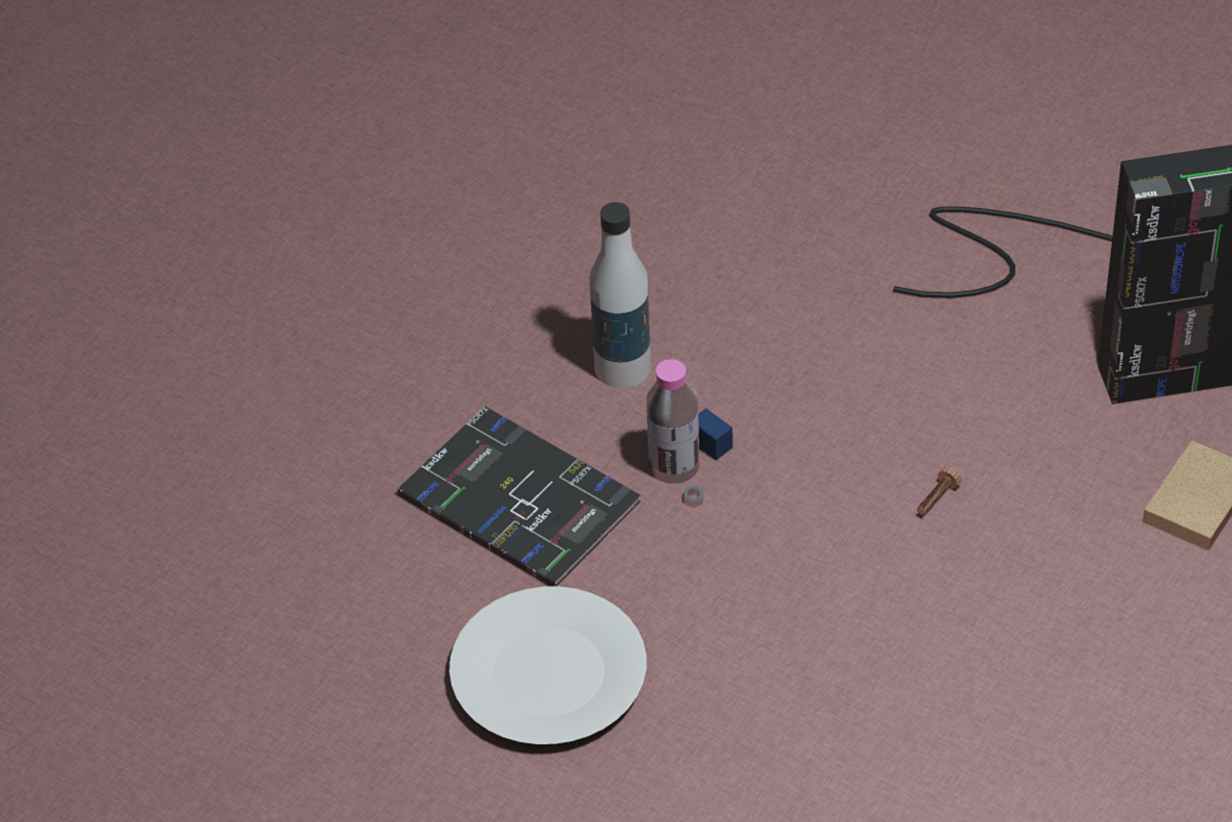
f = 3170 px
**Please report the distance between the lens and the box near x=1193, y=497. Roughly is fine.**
3.2m.

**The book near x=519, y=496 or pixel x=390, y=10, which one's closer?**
The book near x=519, y=496.

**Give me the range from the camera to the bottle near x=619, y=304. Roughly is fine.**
3.3m.

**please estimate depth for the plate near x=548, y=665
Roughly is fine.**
3.1m.

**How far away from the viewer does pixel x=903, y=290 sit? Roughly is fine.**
3.4m.

